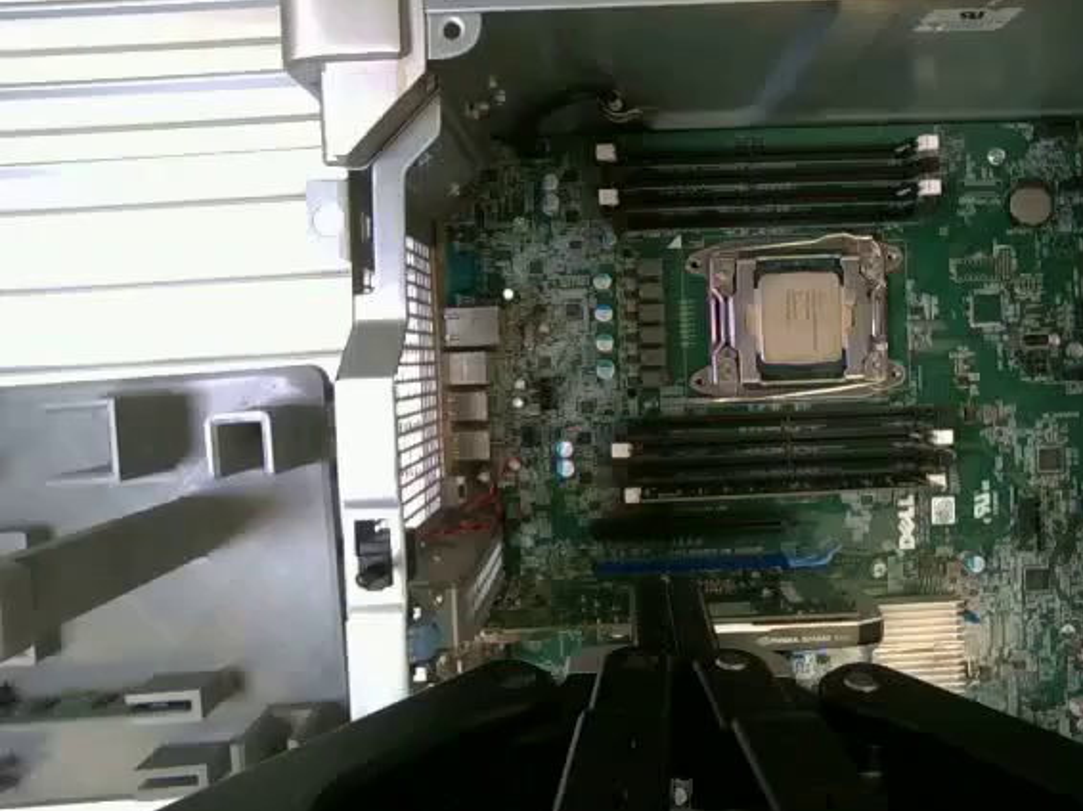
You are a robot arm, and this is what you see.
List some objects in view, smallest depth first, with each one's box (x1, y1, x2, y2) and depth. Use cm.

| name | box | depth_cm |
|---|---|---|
| black cable | [499, 82, 645, 145] | 32.1 |
| black RAM slot | [637, 469, 932, 503] | 34.7 |
| silver CPU processor | [687, 233, 905, 400] | 35.1 |
| black RAM slot | [614, 140, 918, 172] | 35.3 |
| silver heatsink | [873, 597, 968, 692] | 35.3 |
| black RAM slot | [628, 455, 943, 486] | 35.5 |
| black RAM slot | [601, 159, 939, 191] | 35.5 |
| black RAM slot | [624, 407, 939, 449] | 35.5 |
| black RAM slot | [618, 178, 917, 207] | 35.5 |
| black RAM slot | [610, 195, 920, 231] | 35.5 |
| black RAM slot | [631, 428, 932, 459] | 35.5 |
| black RAM slot | [618, 442, 953, 476] | 35.6 |
| black RAM slot | [589, 505, 783, 541] | 35.9 |

